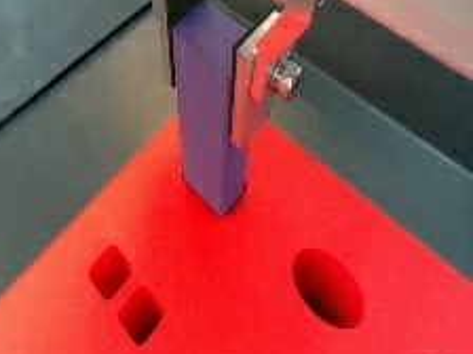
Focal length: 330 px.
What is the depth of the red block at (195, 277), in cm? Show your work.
Physical size ≈ 22.5 cm
Edge pixels: (22, 277), (461, 277)
Size in the image = 461 − 22 = 439 px
Distance from the camera = focal length × physical size ÷ size in the image = 330 × 22.5 ÷ 439 = 16.9 cm
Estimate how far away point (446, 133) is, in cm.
24.6
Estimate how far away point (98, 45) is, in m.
0.33
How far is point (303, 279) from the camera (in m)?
0.19
